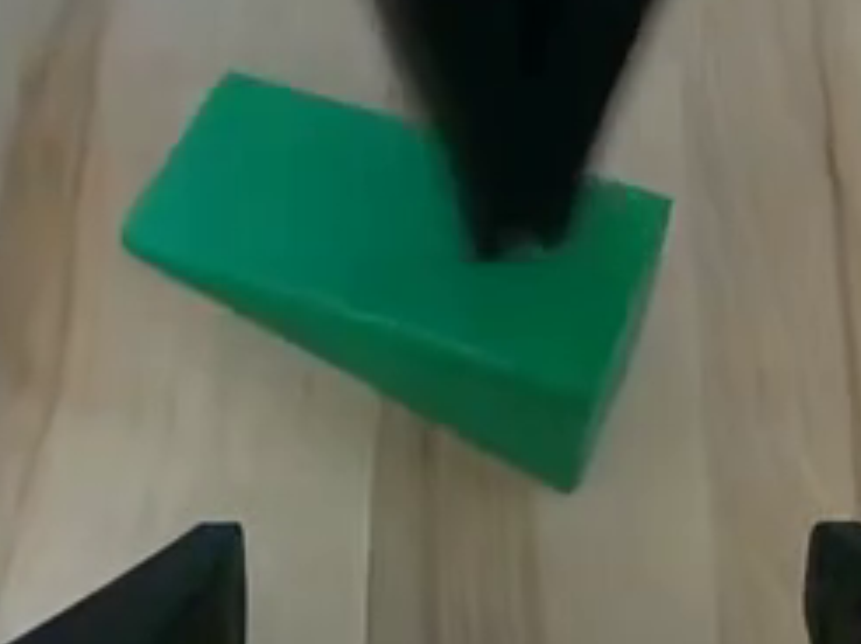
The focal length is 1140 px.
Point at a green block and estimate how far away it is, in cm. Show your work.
Position in the image: (299, 208)
Edges: (195, 123), (628, 353)
Apparent size = √((628 − 195)² + (353 − 123)²) = 490 px
Actual size ≈ 6.1 cm
Depth = focal length × actual size ÷ apparent size = 1140 × 6.1 ÷ 490 = 14.2 cm
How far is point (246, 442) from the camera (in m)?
0.14
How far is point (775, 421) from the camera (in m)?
0.16
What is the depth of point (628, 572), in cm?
14.5
